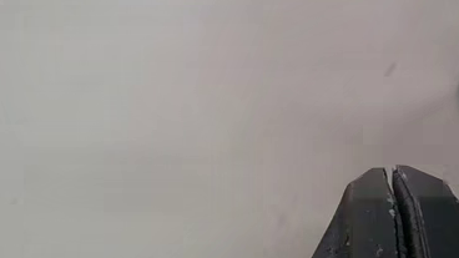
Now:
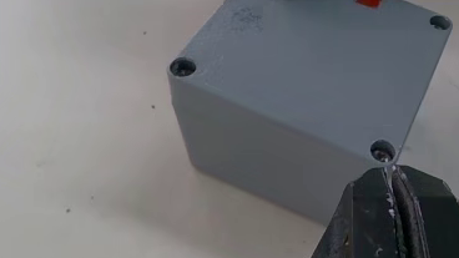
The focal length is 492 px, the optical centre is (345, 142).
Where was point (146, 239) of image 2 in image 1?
out of view
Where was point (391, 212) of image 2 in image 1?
on the gripper
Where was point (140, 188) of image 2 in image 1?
hidden
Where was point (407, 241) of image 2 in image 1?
on the gripper
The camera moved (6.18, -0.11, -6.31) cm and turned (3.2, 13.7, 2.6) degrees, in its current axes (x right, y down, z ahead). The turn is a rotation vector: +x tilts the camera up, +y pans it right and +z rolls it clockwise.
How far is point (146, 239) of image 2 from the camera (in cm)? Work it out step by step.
Match in image 1: out of view, so can't triangulate
Depth ≈ 17.4 cm
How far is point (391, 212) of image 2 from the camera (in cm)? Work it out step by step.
Match in image 1: it moves with the camera, so can't triangulate
Depth ≈ 7.6 cm
